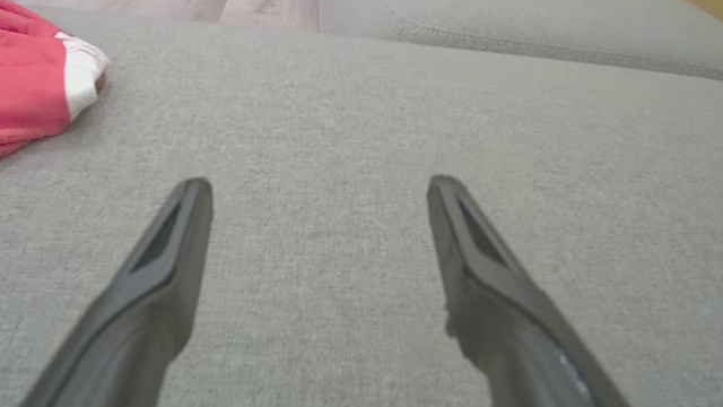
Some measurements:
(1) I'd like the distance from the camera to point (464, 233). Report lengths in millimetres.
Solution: That's 95 mm.
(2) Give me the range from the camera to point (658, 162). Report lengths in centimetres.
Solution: Estimated at 32.7 cm.
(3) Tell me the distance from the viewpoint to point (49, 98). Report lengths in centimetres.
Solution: Roughly 24.2 cm.
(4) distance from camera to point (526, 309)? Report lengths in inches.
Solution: Somewhere near 3.1 in.
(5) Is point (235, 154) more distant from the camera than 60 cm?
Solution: No.
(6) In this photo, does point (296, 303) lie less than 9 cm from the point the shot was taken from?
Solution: No.
